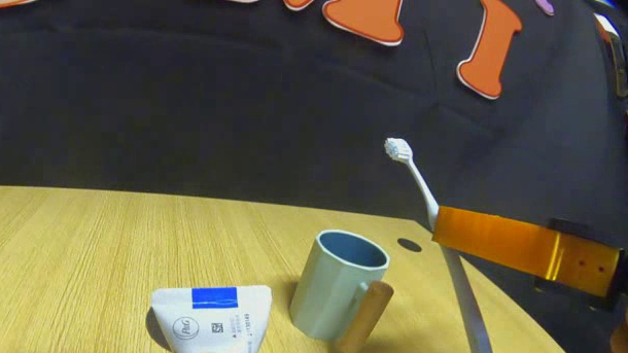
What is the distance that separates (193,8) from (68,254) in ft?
1.415

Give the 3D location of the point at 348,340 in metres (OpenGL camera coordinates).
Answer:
(0.041, -0.167, -0.272)

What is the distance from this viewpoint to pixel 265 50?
1.580ft

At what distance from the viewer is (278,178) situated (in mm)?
606

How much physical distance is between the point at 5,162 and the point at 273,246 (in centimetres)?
49.6

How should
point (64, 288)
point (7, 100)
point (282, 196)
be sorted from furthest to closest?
1. point (282, 196)
2. point (7, 100)
3. point (64, 288)

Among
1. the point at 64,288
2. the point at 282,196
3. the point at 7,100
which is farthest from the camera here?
the point at 282,196

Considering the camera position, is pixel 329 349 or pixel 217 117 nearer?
pixel 329 349

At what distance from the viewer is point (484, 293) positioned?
1.929 feet

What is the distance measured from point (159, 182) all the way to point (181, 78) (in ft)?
0.688

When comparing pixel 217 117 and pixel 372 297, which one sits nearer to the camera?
pixel 372 297

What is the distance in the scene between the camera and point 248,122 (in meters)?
0.532

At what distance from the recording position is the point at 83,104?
1.335 ft

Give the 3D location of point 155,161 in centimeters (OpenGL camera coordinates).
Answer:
(-25.6, 3.7, -50.2)

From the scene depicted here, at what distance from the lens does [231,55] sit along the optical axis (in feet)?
1.530

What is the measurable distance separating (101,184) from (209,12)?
14.70 inches

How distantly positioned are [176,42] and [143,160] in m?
0.227

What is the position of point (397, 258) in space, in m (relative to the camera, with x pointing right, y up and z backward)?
(0.160, -0.160, -0.578)

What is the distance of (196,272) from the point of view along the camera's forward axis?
372 millimetres

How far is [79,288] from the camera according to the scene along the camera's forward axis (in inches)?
10.53

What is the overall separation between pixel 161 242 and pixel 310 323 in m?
0.248

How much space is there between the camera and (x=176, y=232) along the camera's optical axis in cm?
45.4

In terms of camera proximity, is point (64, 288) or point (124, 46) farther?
point (124, 46)
